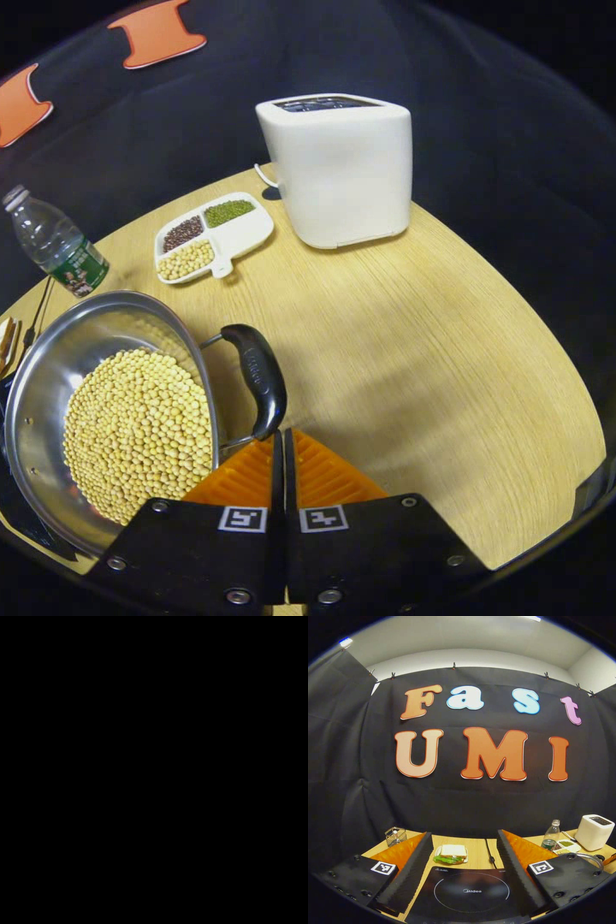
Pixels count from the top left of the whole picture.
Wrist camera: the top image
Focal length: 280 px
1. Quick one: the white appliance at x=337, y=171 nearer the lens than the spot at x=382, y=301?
yes
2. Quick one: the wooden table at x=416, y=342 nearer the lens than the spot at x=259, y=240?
yes
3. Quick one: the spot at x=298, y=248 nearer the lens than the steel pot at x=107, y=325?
no
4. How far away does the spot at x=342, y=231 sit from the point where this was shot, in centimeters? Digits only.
24
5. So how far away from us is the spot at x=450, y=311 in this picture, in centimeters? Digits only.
21
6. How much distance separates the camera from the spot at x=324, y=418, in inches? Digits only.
7
